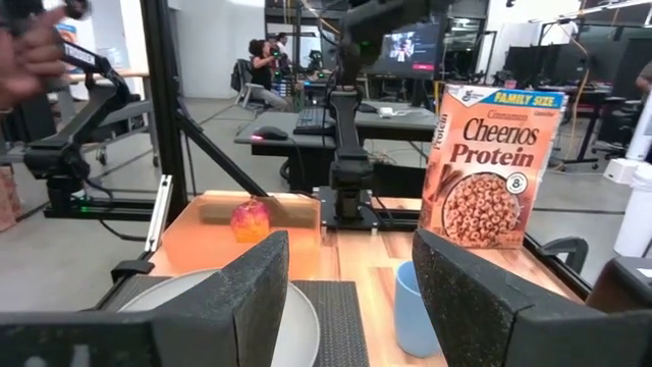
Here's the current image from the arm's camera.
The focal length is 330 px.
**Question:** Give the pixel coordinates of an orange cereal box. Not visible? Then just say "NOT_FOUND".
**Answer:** 489,167

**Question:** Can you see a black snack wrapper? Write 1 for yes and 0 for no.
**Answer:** 0

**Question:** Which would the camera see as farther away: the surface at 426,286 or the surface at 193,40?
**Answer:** the surface at 193,40

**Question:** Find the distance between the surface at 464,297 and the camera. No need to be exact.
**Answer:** 7 cm

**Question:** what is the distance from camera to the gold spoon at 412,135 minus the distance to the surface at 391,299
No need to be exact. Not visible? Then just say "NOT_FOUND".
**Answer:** NOT_FOUND

